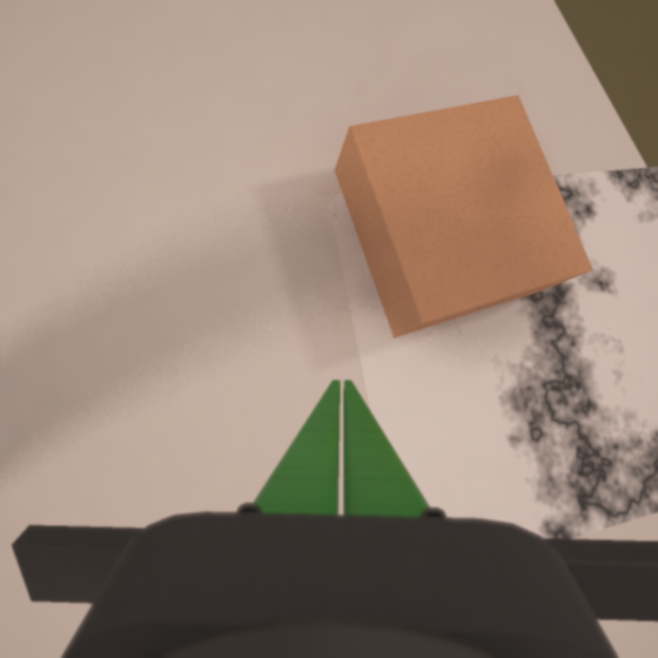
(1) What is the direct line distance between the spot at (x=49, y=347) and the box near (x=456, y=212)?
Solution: 29.1 cm
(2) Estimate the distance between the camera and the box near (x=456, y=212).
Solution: 28.8 cm
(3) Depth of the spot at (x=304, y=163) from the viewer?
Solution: 33.7 cm
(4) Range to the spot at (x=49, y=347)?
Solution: 27.8 cm
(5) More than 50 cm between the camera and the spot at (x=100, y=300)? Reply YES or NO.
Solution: NO
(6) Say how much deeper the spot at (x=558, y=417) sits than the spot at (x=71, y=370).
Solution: 5.7 cm
